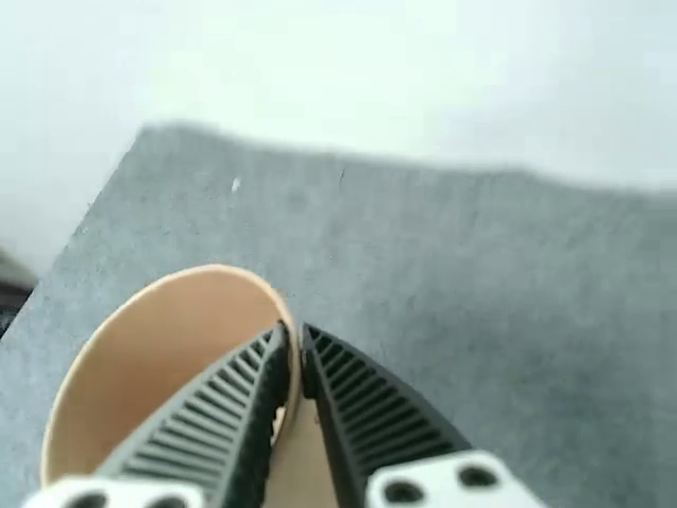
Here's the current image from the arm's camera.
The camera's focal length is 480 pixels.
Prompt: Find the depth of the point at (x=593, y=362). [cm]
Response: 30.2 cm

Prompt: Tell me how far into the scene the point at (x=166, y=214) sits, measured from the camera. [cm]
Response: 40.4 cm

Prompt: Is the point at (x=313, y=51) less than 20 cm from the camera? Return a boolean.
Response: false

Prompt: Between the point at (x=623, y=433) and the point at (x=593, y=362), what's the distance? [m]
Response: 0.043 m

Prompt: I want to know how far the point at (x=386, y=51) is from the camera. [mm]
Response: 346 mm

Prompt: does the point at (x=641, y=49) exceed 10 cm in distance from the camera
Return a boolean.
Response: true

